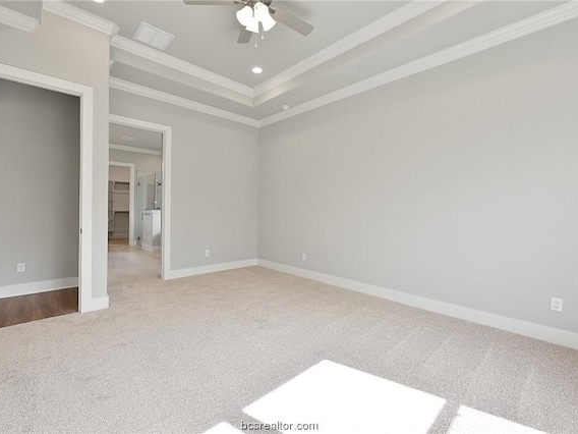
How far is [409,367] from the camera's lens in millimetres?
2127

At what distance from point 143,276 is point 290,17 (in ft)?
13.5

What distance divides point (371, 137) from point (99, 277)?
3682mm

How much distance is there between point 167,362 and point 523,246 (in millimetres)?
3212

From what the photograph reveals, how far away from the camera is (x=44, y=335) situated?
95.0 inches

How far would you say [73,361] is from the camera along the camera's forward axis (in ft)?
6.65

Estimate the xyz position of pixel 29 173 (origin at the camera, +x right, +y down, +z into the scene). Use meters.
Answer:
(-3.37, -0.56, 3.63)

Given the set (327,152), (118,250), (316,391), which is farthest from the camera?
(118,250)

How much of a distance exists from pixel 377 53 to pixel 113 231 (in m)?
10.4

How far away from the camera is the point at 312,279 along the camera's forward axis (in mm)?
4646

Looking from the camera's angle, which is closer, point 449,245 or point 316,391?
point 316,391

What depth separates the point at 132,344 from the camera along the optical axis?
2306 millimetres

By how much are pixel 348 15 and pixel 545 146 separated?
2.18 metres

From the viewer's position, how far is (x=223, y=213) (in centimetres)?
516

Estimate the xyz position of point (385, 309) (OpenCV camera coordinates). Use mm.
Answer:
(1091, 1052, 3353)

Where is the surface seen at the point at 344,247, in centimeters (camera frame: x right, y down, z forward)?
(80, 44, 425)

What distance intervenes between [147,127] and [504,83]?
437 cm

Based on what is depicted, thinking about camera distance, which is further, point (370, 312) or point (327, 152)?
point (327, 152)

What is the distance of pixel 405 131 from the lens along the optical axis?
3572mm

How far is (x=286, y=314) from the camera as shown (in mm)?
3112

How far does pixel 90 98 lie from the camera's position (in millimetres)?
2922

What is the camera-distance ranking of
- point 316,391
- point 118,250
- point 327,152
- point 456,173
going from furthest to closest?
1. point 118,250
2. point 327,152
3. point 456,173
4. point 316,391

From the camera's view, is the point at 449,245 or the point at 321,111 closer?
the point at 449,245
